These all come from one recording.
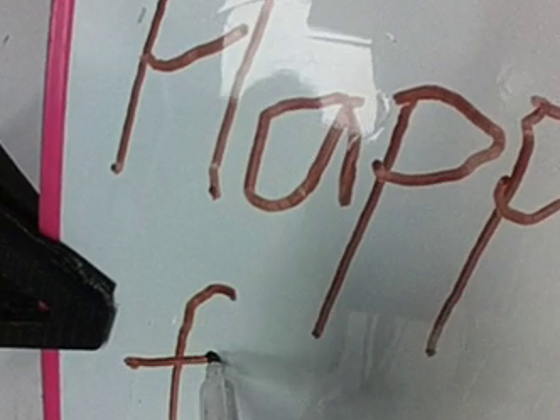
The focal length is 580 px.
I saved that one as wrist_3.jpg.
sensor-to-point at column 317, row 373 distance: 0.137 m
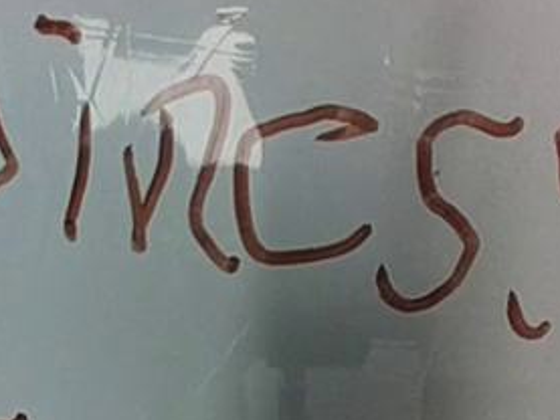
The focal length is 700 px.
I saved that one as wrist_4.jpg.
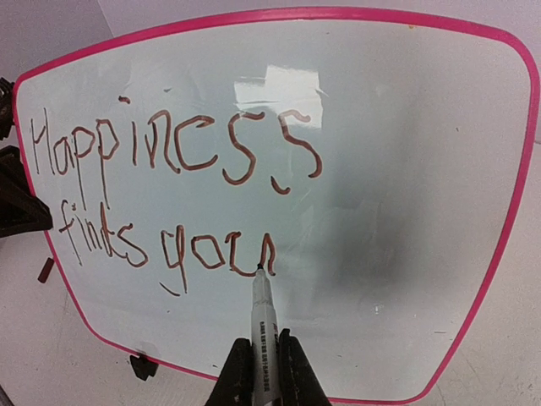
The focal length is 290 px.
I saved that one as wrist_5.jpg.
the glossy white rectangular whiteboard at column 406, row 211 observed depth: 0.139 m
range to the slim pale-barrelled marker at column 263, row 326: 0.099 m
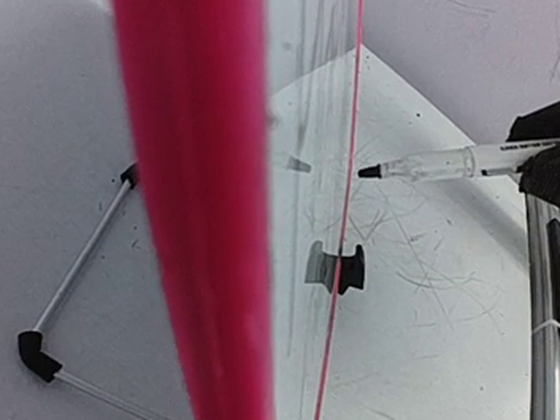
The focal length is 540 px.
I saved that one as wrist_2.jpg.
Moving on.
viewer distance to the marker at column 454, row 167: 0.153 m
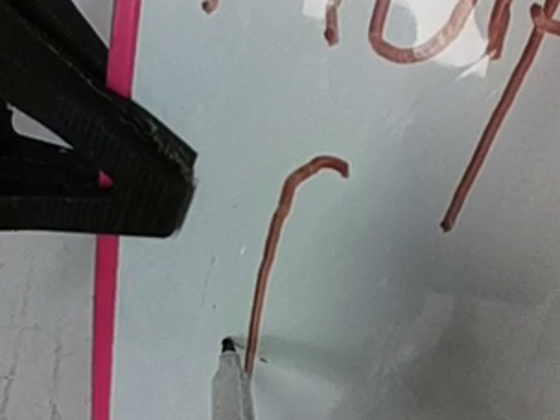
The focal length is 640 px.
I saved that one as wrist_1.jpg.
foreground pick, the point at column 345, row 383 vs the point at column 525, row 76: The point at column 525, row 76
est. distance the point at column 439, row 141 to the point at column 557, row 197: 0.024 m
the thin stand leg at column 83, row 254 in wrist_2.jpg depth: 0.283 m
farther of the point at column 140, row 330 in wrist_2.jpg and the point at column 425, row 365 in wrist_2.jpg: The point at column 425, row 365 in wrist_2.jpg
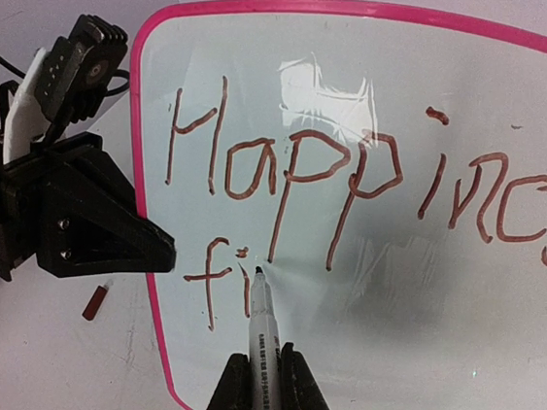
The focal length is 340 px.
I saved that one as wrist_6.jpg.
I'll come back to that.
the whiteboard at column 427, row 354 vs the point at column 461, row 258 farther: The whiteboard at column 427, row 354
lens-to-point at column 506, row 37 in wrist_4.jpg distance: 0.121 m
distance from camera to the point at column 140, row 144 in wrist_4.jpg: 0.129 m
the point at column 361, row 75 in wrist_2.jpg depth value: 0.625 m
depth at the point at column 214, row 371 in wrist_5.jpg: 0.228 m
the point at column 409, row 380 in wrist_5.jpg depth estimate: 0.187 m
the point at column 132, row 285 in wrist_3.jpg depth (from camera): 0.142 m
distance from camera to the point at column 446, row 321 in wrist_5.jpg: 0.161 m
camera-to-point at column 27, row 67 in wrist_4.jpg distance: 0.126 m
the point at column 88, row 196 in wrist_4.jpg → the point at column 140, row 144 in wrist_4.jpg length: 0.015 m
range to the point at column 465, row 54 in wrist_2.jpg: 0.672 m
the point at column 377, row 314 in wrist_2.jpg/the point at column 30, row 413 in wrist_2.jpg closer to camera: The point at column 30, row 413 in wrist_2.jpg
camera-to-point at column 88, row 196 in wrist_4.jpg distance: 0.132 m
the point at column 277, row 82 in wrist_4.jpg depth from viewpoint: 0.125 m
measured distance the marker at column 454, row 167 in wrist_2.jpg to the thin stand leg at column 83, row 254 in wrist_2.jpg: 0.209 m
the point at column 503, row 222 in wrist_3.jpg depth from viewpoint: 0.116 m
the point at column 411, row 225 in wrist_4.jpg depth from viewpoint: 0.131 m
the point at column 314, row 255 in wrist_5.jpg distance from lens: 0.161 m
